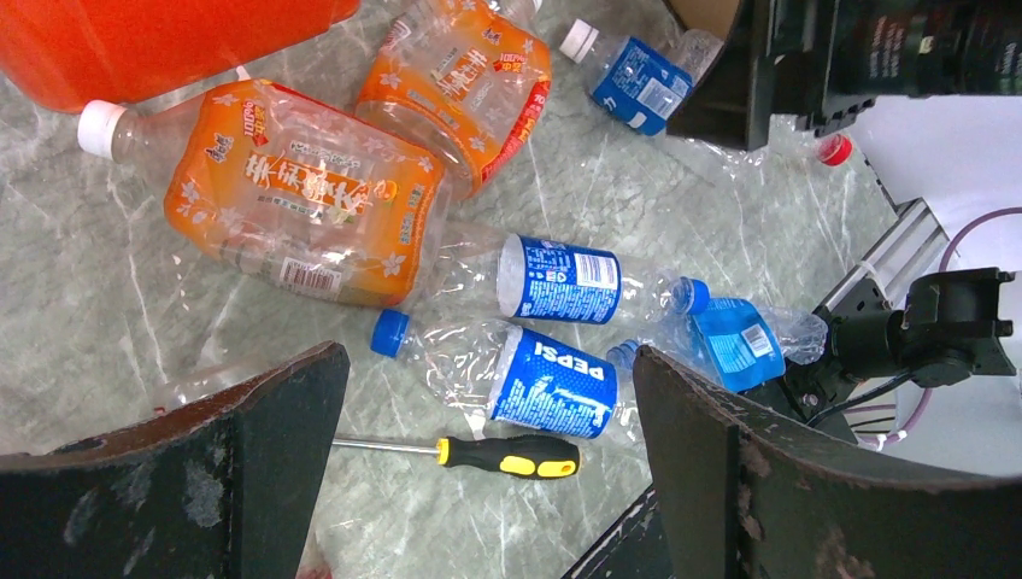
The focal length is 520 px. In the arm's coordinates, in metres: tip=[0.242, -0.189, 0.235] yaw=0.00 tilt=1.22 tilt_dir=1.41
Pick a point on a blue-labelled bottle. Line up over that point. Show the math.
Blue-labelled bottle: pixel (636, 85)
Spot straight below the gripper: (366, 407)
Offset right in the picture ~ 0.193 m
Offset up in the picture ~ 0.274 m
Picture right, in the arm's axes = (cos(yaw), sin(yaw)) = (cos(0.00), sin(0.00)) = (1.000, 0.000)
Picture up, in the arm's axes = (-sin(yaw), cos(yaw)) = (0.000, 1.000)
Move = offset right * picture right + offset up * picture up = 0.193 * (1.000, 0.000) + 0.274 * (0.000, 1.000) = (0.193, 0.274) m
New position = tip + move = (0.242, -0.189) + (0.193, 0.274) = (0.435, 0.085) m
Distance to move = sqrt(0.193**2 + 0.274**2) = 0.335 m
Lined up before the move (within 0.02 m)? 0.335 >= 0.02, so no
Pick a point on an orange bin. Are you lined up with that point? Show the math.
Orange bin: pixel (115, 51)
Spot straight below the gripper: (366, 407)
Offset right in the picture ~ -0.161 m
Offset up in the picture ~ 0.180 m
Picture right, in the arm's axes = (cos(yaw), sin(yaw)) = (cos(0.00), sin(0.00)) = (1.000, 0.000)
Picture up, in the arm's axes = (-sin(yaw), cos(yaw)) = (0.000, 1.000)
Move = offset right * picture right + offset up * picture up = -0.161 * (1.000, 0.000) + 0.180 * (0.000, 1.000) = (-0.161, 0.180) m
New position = tip + move = (0.242, -0.189) + (-0.161, 0.180) = (0.081, -0.009) m
Distance to move = sqrt((-0.161)**2 + 0.180**2) = 0.241 m
Lined up (within 0.02 m)? 0.241 >= 0.02, so no
